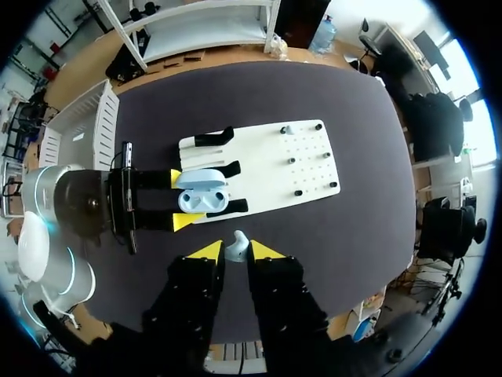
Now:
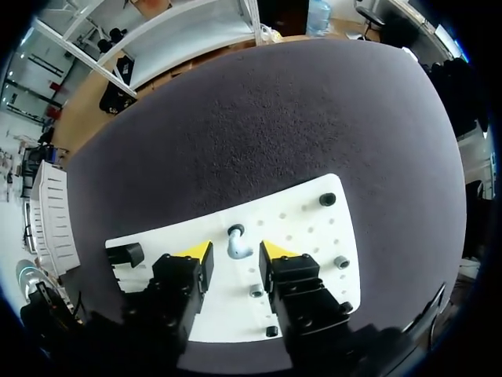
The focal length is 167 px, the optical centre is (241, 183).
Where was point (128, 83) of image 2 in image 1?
[142, 56]
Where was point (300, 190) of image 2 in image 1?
[308, 123]
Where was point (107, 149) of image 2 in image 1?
[190, 86]
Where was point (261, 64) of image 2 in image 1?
[293, 71]
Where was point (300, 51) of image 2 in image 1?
[311, 70]
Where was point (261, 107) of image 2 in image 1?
[292, 90]
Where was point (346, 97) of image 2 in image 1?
[329, 95]
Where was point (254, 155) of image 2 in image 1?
[289, 107]
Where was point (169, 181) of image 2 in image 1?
[246, 108]
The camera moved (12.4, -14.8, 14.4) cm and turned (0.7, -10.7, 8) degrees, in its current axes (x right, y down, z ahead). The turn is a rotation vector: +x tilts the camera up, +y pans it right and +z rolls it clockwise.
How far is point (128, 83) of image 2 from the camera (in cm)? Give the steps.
Match in image 1: (142, 56)
Lens distortion: too large to triangulate
Depth by eye ≈ 98.8 cm
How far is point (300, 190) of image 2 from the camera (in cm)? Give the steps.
Match in image 1: (308, 123)
Lens distortion: too large to triangulate
Depth by eye ≈ 13.5 cm
